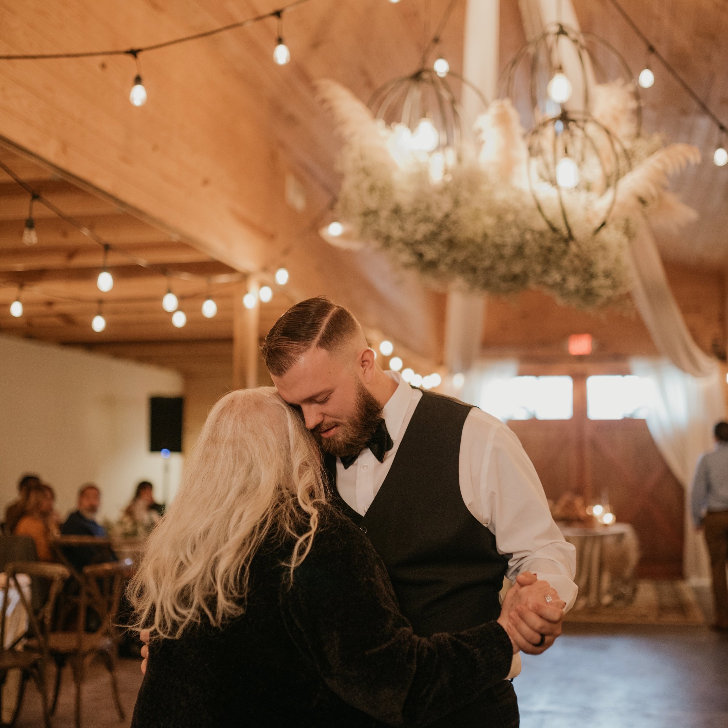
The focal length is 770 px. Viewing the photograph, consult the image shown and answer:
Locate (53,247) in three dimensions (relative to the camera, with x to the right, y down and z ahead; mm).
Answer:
(-2220, -829, 5500)

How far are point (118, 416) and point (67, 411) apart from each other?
3.90ft

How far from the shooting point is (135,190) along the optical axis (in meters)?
4.31

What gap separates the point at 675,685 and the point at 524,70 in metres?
5.16

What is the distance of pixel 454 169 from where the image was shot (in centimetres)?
457

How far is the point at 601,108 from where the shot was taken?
173 inches

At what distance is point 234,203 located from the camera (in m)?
5.66

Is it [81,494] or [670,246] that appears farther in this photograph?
[670,246]

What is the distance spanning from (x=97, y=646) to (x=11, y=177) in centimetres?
270

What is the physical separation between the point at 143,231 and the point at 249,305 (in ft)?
3.70

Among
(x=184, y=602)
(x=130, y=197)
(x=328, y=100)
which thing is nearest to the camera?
(x=184, y=602)

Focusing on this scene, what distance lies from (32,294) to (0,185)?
2621 millimetres

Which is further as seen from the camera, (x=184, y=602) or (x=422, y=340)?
(x=422, y=340)

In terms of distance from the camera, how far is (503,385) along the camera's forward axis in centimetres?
1212

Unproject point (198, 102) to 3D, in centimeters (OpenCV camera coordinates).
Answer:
(-110, -174, 511)

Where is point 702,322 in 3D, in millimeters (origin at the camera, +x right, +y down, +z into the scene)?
(4991, -611, 11344)

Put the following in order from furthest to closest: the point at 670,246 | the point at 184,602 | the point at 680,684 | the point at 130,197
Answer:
the point at 670,246, the point at 680,684, the point at 130,197, the point at 184,602

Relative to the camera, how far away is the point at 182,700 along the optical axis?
4.61 ft

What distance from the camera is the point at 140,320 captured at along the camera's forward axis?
326 inches

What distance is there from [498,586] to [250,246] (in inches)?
178

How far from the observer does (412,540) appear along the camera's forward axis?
1646 millimetres

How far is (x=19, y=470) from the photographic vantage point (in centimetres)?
870

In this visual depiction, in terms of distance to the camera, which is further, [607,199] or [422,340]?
[422,340]
